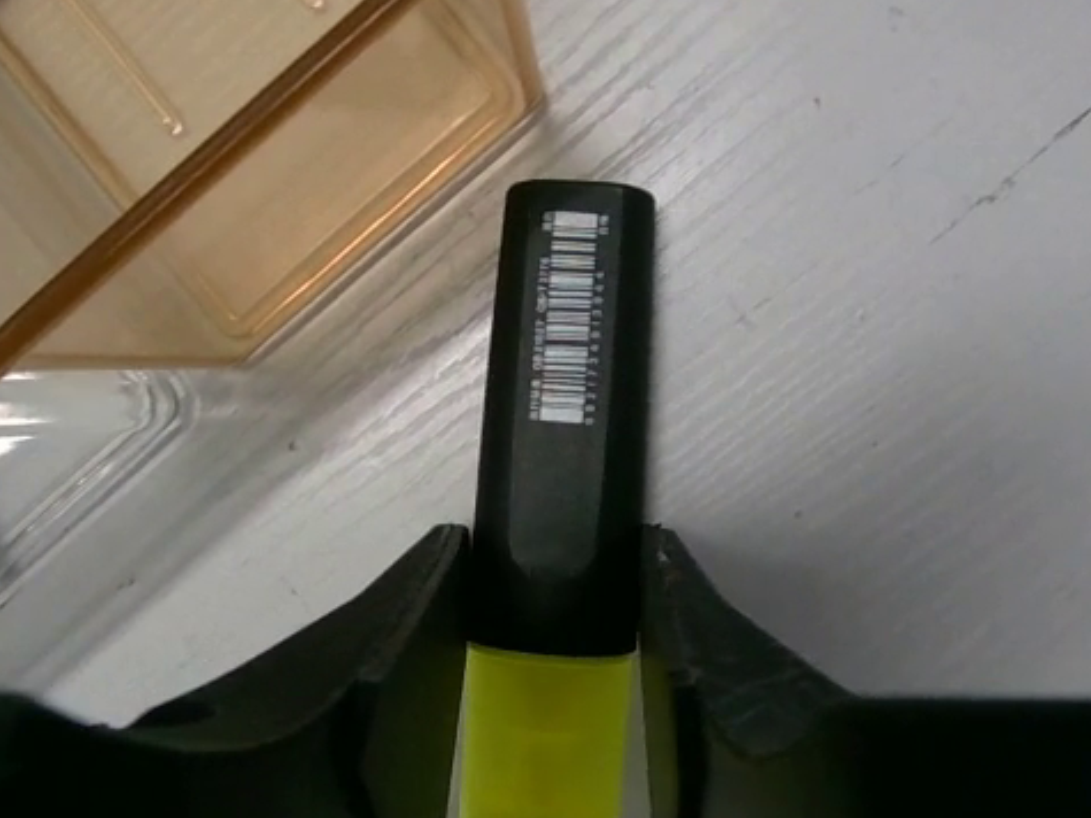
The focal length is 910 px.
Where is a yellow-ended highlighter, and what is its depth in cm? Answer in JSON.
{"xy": [561, 479], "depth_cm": 13.8}
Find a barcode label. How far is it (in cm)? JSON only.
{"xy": [570, 279], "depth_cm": 13.9}
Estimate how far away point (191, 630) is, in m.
0.158
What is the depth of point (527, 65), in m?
0.149
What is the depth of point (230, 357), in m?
0.153
